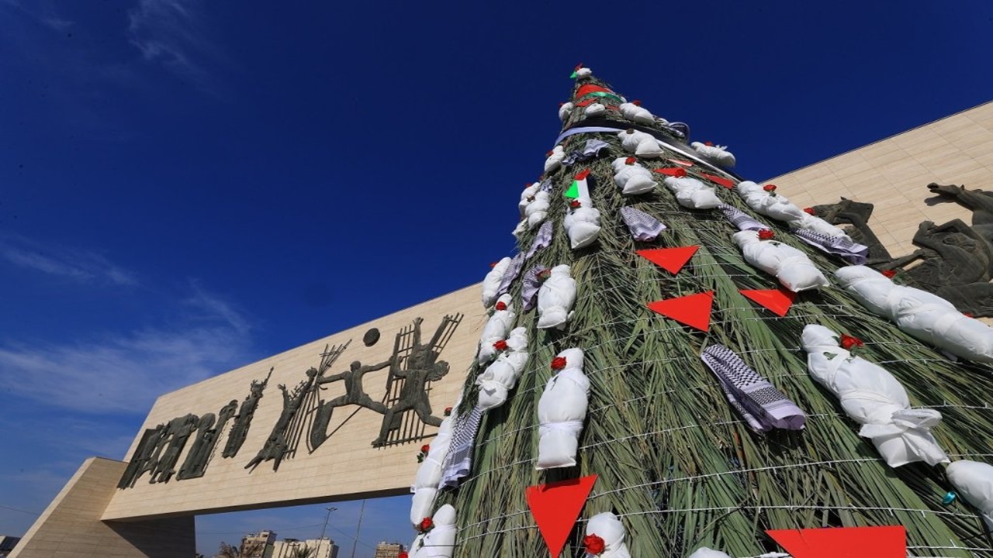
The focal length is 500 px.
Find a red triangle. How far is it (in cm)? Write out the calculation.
Location: (843, 542)
Opposite edges: (769, 535), (906, 542)
Size in pixels = sqrt((906 - 769)^2 + (542 - 535)^2) = 137 px
Physical size: about 34.3 cm
Distance from the camera = focal length * physical size / size in pixels = 500 * 34.3 / 137 = 125.2 cm
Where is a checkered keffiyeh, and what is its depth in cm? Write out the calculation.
Location: (752, 392)
Opposite edges: (704, 349), (801, 429)
Size in pixels = sqrt((801 - 704)^2 + (429 - 349)^2) = 126 px
Physical size: about 37.9 cm
Distance from the camera = focal length * physical size / size in pixels = 500 * 37.9 / 126 = 150.4 cm
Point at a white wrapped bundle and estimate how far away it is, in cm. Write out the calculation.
Location: (873, 401)
Opposite edges: (804, 332), (936, 463)
Size in pixels = sqrt((936 - 804)^2 + (463 - 332)^2) = 186 px
Physical size: about 52.3 cm
Distance from the camera = focal length * physical size / size in pixels = 500 * 52.3 / 186 = 140.6 cm
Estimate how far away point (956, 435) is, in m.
1.445
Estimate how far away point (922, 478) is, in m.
1.323
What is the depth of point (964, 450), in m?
1.409
